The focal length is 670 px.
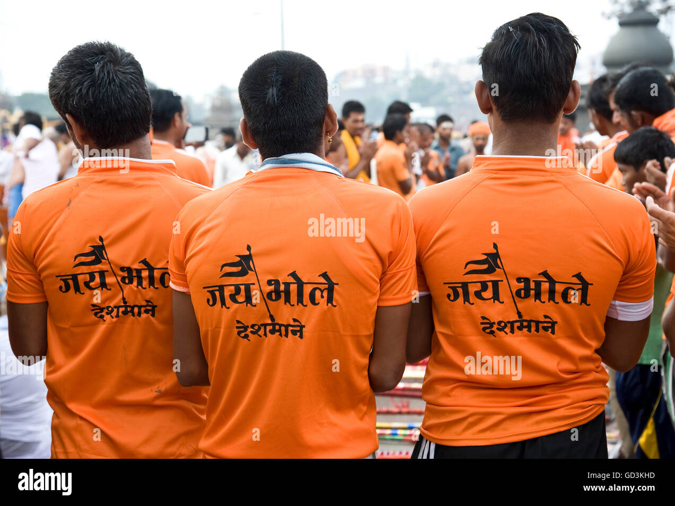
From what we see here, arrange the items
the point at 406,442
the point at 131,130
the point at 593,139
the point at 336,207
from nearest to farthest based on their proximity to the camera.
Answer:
the point at 336,207 < the point at 131,130 < the point at 406,442 < the point at 593,139

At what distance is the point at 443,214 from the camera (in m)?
1.96

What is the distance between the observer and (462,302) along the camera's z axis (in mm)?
1955

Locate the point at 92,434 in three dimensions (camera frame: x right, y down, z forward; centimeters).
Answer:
(-79, 59, 216)

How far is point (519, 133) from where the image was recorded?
78.0 inches

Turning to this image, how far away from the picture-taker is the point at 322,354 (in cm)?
188

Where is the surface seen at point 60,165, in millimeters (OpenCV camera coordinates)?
(-3694, -1165, 8885)

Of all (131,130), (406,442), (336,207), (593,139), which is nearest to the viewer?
(336,207)

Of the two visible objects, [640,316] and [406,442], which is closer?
[640,316]

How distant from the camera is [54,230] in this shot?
211 cm

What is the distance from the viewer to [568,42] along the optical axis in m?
1.97

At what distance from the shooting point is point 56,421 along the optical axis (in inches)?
88.1

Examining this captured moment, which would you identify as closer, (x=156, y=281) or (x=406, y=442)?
(x=156, y=281)

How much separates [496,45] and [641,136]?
6.51 feet

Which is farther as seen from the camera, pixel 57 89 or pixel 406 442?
pixel 406 442

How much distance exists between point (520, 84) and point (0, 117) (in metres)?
13.5

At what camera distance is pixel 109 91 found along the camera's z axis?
2.13 metres

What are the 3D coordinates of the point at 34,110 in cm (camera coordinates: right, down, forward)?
(-470, -222, 1034)

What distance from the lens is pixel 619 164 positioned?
3729 millimetres

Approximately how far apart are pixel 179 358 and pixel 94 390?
0.37 meters

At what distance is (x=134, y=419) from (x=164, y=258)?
0.54m

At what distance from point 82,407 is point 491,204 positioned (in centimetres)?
146

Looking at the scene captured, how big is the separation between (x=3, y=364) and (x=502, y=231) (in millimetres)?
2347
